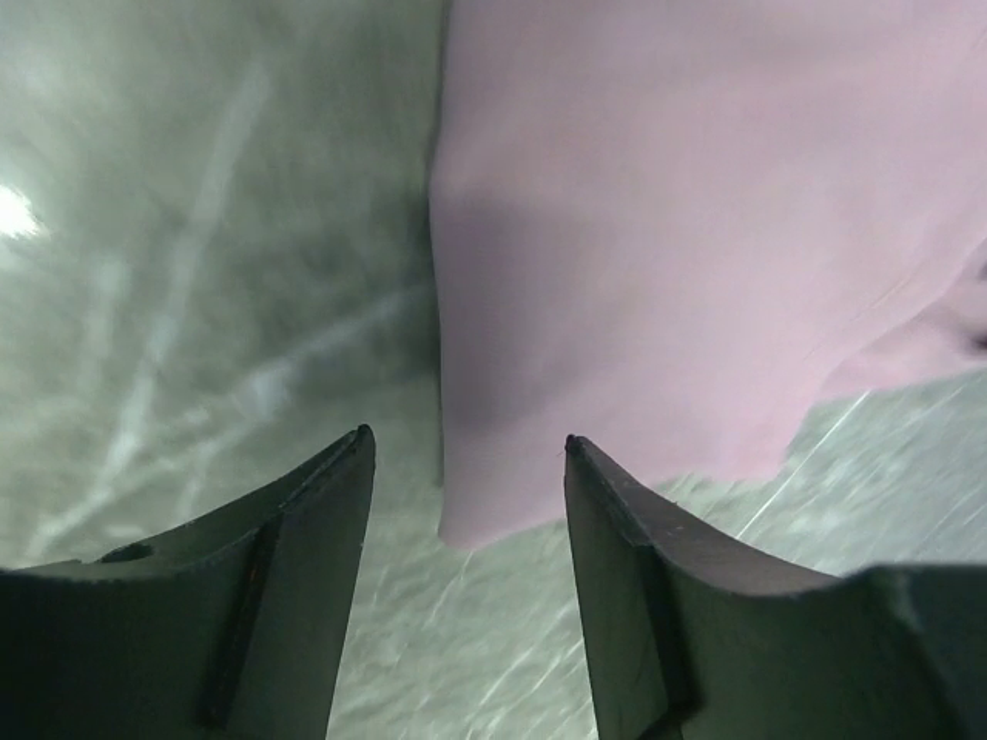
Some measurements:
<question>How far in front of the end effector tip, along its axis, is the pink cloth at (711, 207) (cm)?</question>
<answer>7.6 centimeters</answer>
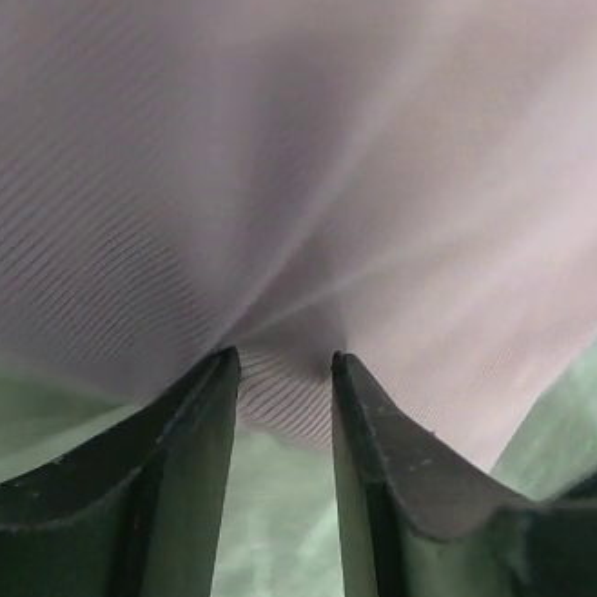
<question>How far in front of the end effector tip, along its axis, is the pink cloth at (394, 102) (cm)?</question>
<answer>3.2 centimeters</answer>
